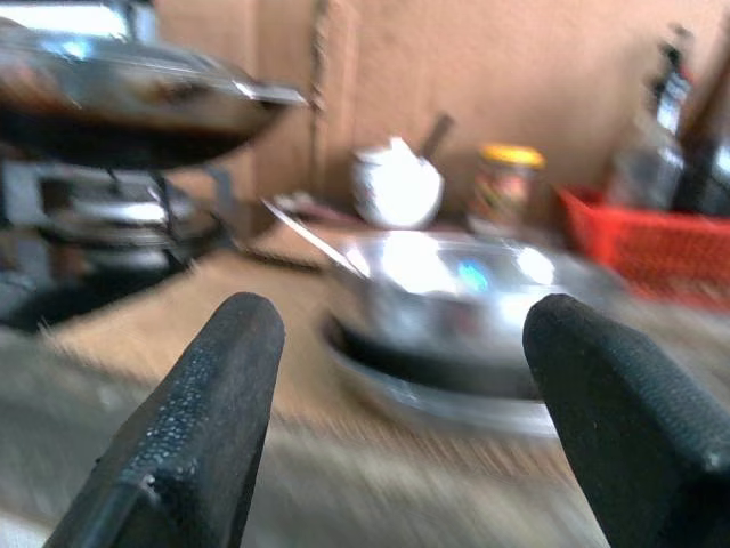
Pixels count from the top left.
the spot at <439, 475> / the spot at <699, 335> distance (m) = 0.291
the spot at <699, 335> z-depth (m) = 0.361
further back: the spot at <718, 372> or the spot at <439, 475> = spot at <718, 372>
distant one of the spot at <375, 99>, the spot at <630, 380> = spot at <375, 99>
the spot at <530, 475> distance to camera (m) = 0.193
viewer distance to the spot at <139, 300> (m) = 0.309
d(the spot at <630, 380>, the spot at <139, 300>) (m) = 0.306
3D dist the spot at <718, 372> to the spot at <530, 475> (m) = 0.199
